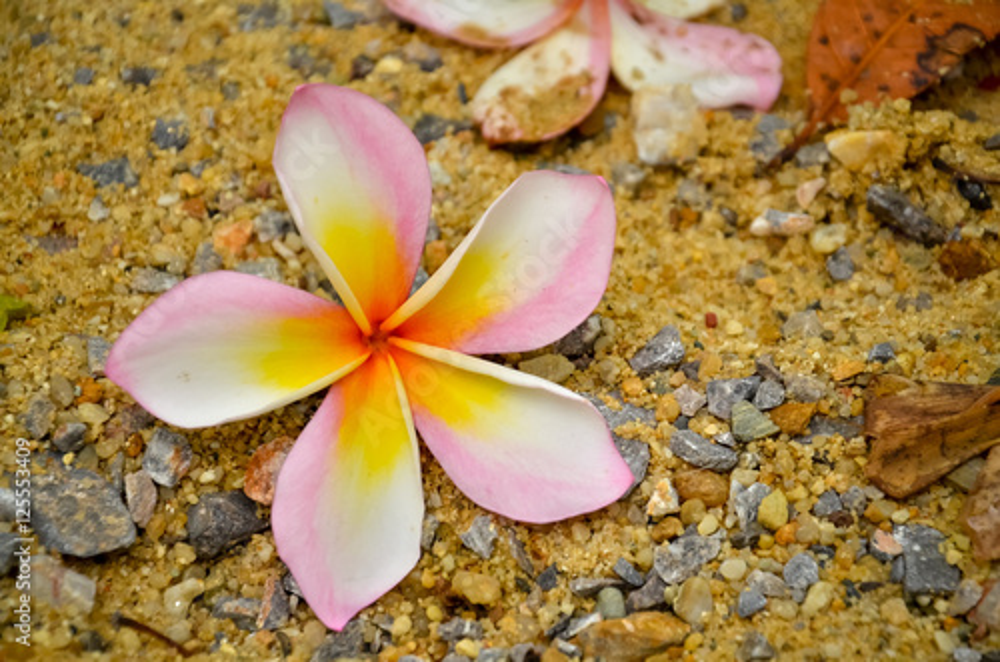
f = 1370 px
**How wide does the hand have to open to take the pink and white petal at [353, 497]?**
1.9cm

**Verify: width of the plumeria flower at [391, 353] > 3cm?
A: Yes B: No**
A

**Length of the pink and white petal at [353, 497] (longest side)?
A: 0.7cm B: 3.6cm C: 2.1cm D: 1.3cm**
B

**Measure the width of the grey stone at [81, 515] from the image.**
1.1cm

